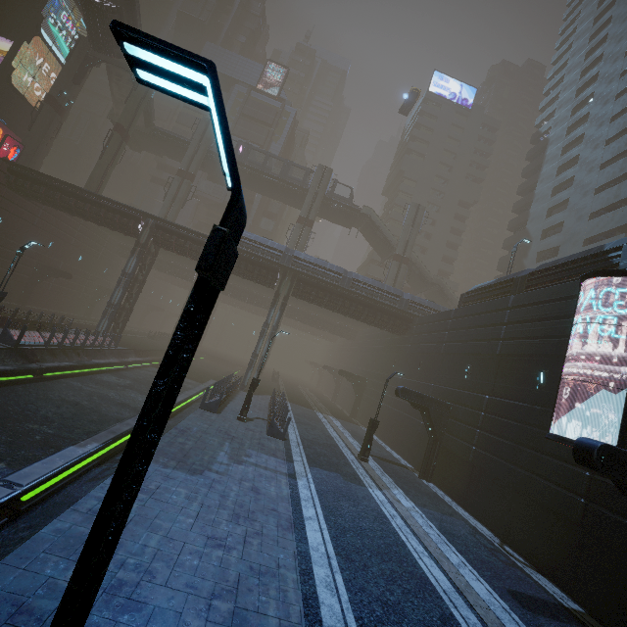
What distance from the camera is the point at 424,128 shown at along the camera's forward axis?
63.0 metres

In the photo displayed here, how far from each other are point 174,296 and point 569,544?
80298mm

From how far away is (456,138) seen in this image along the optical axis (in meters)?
63.1

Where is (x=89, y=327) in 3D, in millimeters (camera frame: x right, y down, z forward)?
(-24948, 1583, 34938)

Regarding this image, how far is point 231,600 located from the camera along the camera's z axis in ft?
18.3

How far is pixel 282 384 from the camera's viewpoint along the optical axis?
47.8 metres

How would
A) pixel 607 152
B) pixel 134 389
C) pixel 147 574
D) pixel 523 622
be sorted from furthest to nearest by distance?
pixel 607 152, pixel 134 389, pixel 523 622, pixel 147 574

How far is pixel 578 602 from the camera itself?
404 inches

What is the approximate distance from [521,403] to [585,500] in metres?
4.56

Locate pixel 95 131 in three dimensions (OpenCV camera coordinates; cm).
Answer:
(-4498, -3750, 6469)

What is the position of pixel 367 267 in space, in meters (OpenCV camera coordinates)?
(9.90, -8.30, 57.09)

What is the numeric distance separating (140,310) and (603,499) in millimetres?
68761

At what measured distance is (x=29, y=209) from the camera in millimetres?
31078

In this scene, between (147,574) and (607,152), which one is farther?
(607,152)

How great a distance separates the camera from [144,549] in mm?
6031

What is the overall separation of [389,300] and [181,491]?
2496 centimetres

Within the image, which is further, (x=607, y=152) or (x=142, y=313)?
(x=142, y=313)

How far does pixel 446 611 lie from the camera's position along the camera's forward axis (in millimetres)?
7355

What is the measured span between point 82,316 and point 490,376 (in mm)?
49456

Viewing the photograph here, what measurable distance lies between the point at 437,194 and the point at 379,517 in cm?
6309

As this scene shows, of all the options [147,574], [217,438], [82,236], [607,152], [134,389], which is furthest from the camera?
[82,236]

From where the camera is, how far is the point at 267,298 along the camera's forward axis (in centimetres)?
4903
